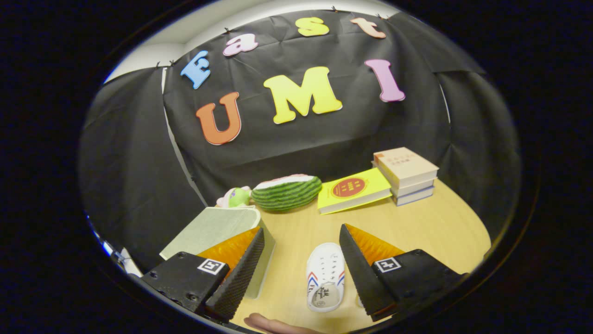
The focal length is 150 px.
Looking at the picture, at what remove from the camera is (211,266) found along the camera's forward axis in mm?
63

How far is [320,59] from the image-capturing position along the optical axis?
2.049 feet

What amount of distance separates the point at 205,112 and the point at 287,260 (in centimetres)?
103.1

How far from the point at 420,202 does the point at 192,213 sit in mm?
1309

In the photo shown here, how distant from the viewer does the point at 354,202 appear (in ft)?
1.68

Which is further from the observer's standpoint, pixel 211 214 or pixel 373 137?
pixel 373 137

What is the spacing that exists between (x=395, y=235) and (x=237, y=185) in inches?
35.87

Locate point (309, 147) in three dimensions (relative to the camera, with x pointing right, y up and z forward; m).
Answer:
(0.044, 0.158, 0.806)

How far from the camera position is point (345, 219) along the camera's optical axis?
1.589ft

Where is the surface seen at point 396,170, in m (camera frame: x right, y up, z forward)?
(0.347, 0.010, 0.477)

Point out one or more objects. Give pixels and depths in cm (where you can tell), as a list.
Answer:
- yellow book [354, 189]: 55.3 cm
- white shoe [325, 277]: 22.6 cm
- small green plush toy [236, 197]: 64.1 cm
- wooden table [431, 227]
- striped watermelon toy [287, 192]: 57.4 cm
- storage box [217, 232]

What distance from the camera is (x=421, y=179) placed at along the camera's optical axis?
401mm

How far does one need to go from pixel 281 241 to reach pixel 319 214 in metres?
0.19

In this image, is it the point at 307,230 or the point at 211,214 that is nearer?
the point at 211,214

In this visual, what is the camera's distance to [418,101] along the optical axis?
61.9cm

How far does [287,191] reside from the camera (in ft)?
1.88

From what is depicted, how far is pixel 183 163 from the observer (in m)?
0.89

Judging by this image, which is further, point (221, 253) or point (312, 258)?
point (312, 258)
